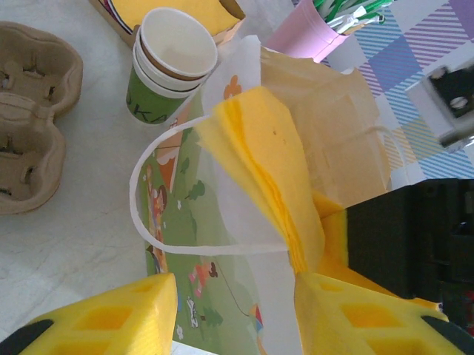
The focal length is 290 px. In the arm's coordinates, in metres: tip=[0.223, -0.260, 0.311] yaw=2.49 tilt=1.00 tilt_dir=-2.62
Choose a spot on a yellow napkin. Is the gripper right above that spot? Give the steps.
Yellow napkin: at (263, 159)
Where the gripper would land: (96, 305)
Gap right in the picture ≈ 0.022 m
Gap up in the picture ≈ 0.058 m
Picture right, in the arm's axes = (cos(yaw), sin(yaw)) = (cos(2.49), sin(2.49)) = (-0.795, 0.606)
Picture up, in the arm's axes = (-sin(yaw), cos(yaw)) = (-0.606, -0.795)
Move = gap right × picture right + gap up × picture up = 0.022 × (-0.795, 0.606) + 0.058 × (-0.606, -0.795) = (-0.053, -0.033) m
Goal = tip + move = (0.223, -0.260) + (-0.053, -0.033) = (0.170, -0.293) m
Length of the move = √((-0.053)² + (-0.033)²) = 0.062 m
Lined up (within 0.02 m)? 0.062 ≥ 0.02, so no
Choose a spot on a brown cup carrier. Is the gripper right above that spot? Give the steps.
Brown cup carrier: at (29, 126)
Where the gripper would land: (96, 305)
Gap right in the picture ≈ -0.102 m
Gap up in the picture ≈ 0.168 m
Picture right, in the arm's axes = (cos(yaw), sin(yaw)) = (cos(2.49), sin(2.49)) = (-0.795, 0.606)
Picture up, in the arm's axes = (-sin(yaw), cos(yaw)) = (-0.606, -0.795)
Move = gap right × picture right + gap up × picture up = -0.102 × (-0.795, 0.606) + 0.168 × (-0.606, -0.795) = (-0.021, -0.195) m
Goal = tip + move = (0.223, -0.260) + (-0.021, -0.195) = (0.202, -0.455) m
Length of the move = √((-0.021)² + (-0.195)²) = 0.196 m
Lined up (within 0.02 m)? 0.196 ≥ 0.02, so no
